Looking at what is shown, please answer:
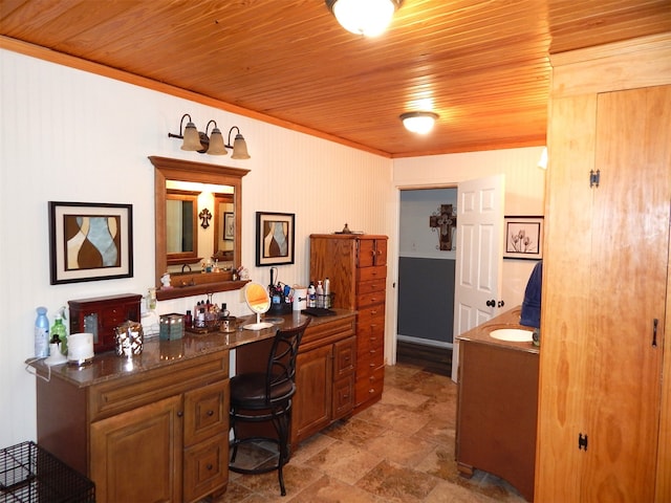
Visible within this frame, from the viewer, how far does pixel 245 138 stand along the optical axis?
11.1 feet

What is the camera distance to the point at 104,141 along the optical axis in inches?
99.1

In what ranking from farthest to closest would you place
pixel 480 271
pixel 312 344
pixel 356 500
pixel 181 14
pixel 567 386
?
1. pixel 480 271
2. pixel 312 344
3. pixel 356 500
4. pixel 567 386
5. pixel 181 14

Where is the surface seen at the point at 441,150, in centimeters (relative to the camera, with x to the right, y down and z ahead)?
(115, -109, 480)

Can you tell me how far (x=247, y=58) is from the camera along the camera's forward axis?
7.71 feet

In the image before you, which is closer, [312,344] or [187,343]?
[187,343]

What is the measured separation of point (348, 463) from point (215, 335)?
1275 millimetres

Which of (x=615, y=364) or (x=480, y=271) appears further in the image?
(x=480, y=271)

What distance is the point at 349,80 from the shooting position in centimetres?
266

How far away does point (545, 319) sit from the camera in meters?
2.28

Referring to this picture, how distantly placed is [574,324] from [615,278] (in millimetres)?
293

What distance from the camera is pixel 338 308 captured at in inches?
150

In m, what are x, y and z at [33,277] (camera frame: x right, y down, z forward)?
(-1.53, 0.13, 2.26)

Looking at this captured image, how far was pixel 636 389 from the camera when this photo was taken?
205 cm

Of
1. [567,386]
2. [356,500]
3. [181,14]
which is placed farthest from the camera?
[356,500]

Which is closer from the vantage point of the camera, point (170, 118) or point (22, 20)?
point (22, 20)

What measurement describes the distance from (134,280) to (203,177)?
823 millimetres

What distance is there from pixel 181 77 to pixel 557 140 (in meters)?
2.12

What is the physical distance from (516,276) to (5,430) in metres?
4.09

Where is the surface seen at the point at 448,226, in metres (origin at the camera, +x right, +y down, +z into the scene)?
(1.52, -0.33, 6.00)

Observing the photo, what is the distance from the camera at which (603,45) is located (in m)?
2.08

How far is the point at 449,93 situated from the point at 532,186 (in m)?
1.84

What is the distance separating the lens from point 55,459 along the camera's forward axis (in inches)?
83.4
